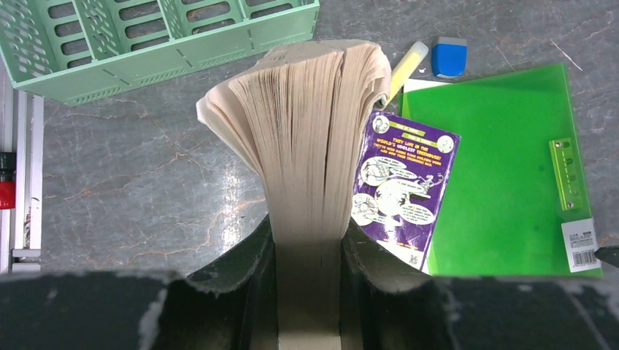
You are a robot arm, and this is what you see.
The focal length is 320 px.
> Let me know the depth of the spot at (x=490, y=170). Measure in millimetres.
447 mm
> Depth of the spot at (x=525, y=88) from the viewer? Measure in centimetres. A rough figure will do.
44 cm
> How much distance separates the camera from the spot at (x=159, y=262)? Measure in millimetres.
413 mm
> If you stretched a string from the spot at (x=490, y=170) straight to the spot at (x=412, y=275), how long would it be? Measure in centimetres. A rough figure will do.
44 cm
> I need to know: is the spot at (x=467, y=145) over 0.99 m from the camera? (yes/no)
no
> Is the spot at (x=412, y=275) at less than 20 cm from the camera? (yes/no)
yes
